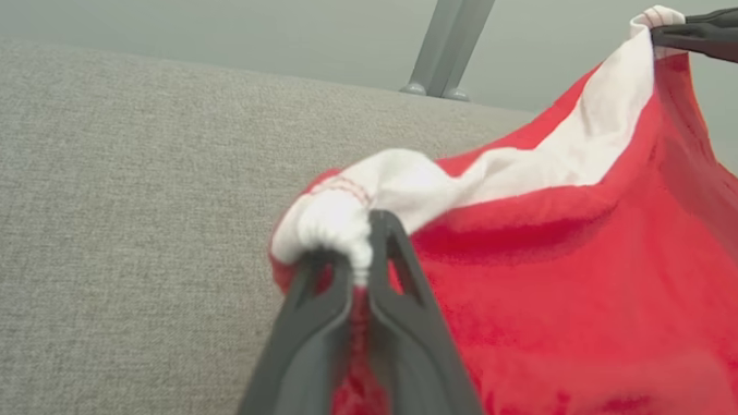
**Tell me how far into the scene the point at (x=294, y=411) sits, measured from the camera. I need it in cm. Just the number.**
6.3

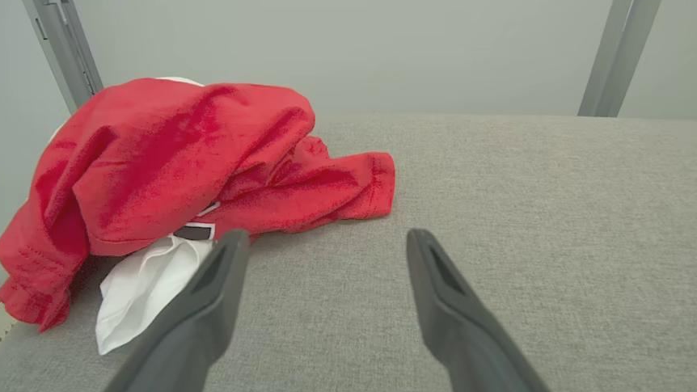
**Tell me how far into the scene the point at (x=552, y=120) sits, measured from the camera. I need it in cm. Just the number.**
47.2

